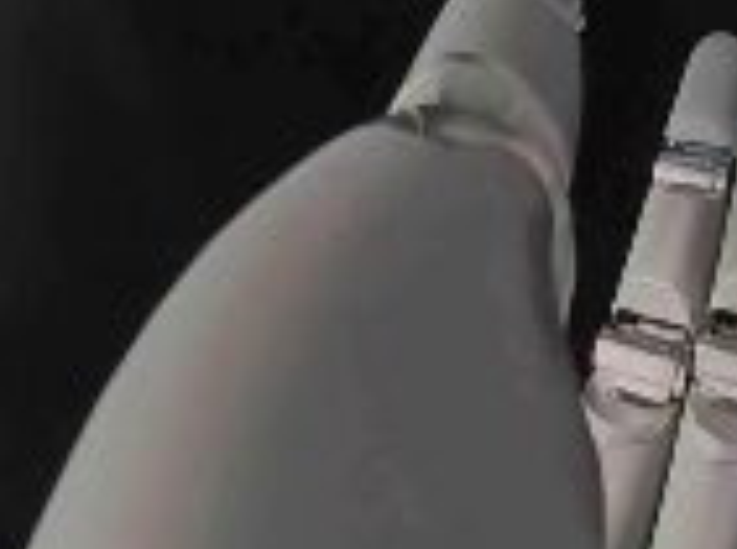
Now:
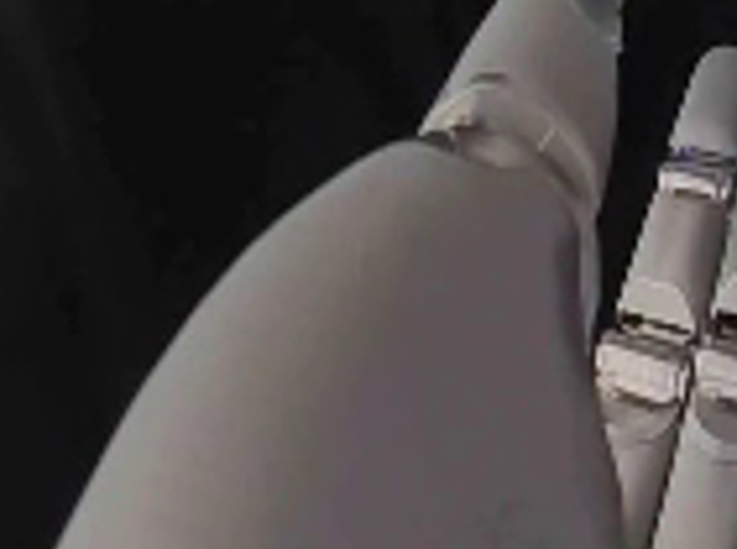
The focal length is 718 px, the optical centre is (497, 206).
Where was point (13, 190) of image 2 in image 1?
[123, 265]
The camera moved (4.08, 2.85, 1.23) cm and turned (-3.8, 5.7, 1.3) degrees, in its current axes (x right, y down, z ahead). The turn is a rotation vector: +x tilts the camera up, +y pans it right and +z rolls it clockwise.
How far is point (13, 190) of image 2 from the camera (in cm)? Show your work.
Match in image 1: (123, 265)
Lens distortion: too large to triangulate
Depth ≈ 65.5 cm
